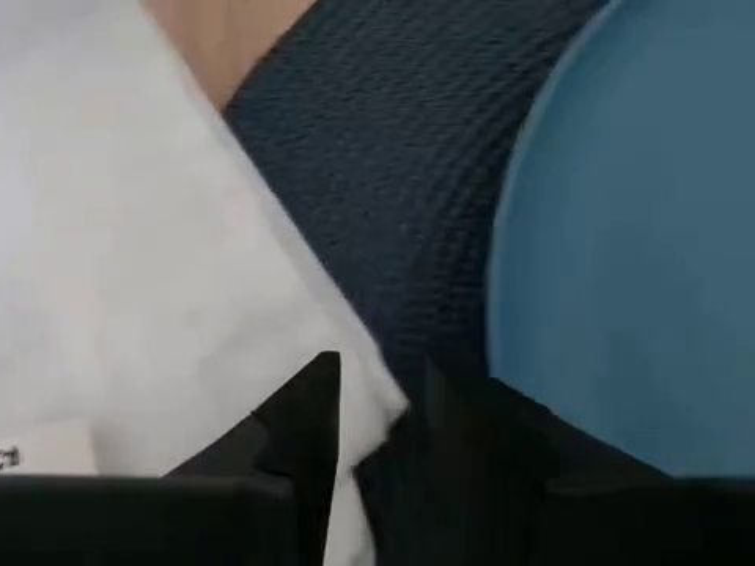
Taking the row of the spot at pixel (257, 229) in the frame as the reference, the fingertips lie below it.
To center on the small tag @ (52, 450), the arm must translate left.
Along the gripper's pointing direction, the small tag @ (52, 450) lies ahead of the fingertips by 0.8 centimetres.
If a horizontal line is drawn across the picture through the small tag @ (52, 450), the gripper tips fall above it.
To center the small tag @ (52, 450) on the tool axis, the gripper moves 8.1 centimetres left and 2.6 centimetres down.
